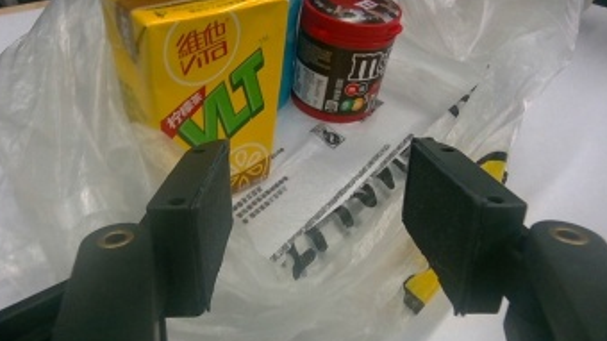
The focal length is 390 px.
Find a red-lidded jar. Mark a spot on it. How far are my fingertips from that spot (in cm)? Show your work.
Where the fingertips would meet: pixel (311, 163), depth ≈ 10.8 cm
Red-lidded jar: pixel (350, 27), depth ≈ 23.0 cm
Forward = object depth - fingertip depth = 23.0 - 10.8 = 12.2 cm
Right of the fingertips ≈ 2.9 cm
Down from the fingertips ≈ -8.6 cm
Straight-line distance = √(forward² + right² + down²) = √(12.2² + 2.9² + (-8.6)²) = 15.2 cm
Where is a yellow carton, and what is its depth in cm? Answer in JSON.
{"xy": [195, 24], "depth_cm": 14.0}
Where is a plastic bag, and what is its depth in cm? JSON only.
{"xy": [72, 165], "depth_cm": 12.3}
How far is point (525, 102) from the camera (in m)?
0.21
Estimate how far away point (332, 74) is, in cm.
25.1
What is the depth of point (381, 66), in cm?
25.6
